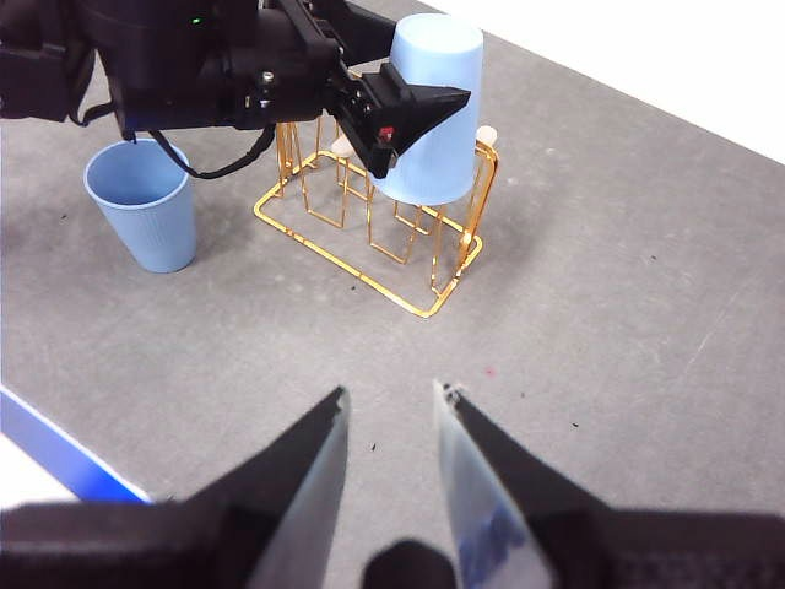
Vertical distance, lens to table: 46.1 cm
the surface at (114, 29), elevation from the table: 29.3 cm
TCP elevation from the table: 33.7 cm
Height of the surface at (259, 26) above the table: 28.1 cm
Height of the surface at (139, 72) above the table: 27.4 cm
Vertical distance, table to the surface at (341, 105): 24.0 cm
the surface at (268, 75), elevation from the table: 26.5 cm
